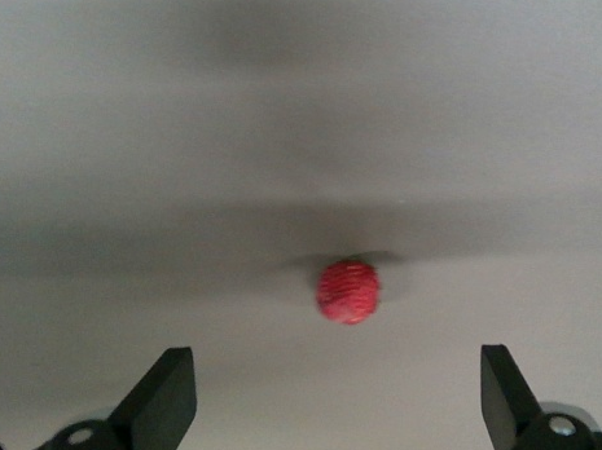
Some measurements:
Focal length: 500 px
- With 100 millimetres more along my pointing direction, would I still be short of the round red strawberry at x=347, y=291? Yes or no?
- No
